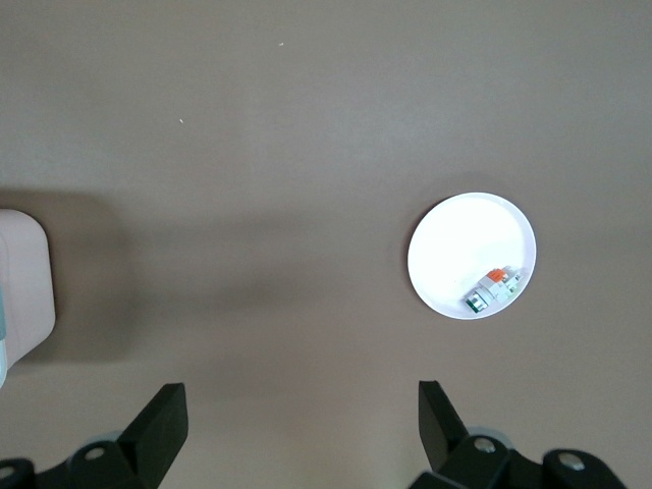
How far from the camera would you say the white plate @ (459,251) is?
0.569 m
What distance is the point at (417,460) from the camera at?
0.640 m
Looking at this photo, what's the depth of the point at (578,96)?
0.537 m
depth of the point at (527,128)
0.543 m
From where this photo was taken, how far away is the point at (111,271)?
0.565 m
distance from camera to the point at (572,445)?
0.642 m
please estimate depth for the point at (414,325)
0.594 m
